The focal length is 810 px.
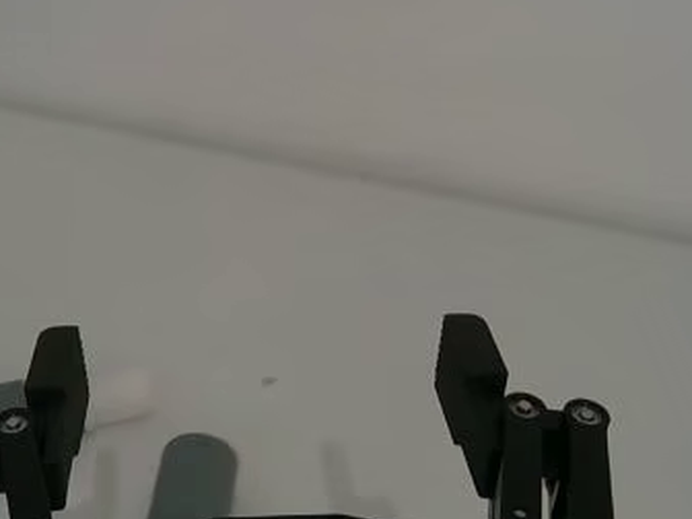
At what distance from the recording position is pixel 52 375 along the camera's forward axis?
14.8cm

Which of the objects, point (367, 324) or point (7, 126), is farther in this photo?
point (7, 126)

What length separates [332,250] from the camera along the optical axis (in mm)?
452

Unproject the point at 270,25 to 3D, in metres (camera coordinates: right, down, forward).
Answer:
(-0.046, -0.140, 0.484)

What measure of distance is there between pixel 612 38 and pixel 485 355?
32.9 centimetres

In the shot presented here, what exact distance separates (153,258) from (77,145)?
0.132 meters

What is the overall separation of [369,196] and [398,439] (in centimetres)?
19.3

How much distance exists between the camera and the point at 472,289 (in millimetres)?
438

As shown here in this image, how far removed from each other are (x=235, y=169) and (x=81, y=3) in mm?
149

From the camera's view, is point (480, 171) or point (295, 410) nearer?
point (295, 410)

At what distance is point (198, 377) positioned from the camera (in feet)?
1.188

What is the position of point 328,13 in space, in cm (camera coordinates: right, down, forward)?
(-1.1, -14.2, 47.1)

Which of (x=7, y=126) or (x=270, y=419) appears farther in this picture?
(x=7, y=126)

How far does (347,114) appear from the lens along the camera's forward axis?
509 millimetres

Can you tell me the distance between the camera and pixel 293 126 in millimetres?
522

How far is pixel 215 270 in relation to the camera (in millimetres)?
424

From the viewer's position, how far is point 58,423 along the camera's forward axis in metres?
0.144

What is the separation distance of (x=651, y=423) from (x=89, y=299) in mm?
266

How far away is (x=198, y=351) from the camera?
1.233 ft

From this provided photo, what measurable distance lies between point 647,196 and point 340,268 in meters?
0.190

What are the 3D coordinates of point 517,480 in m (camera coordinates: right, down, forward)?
(0.029, 0.038, 0.142)
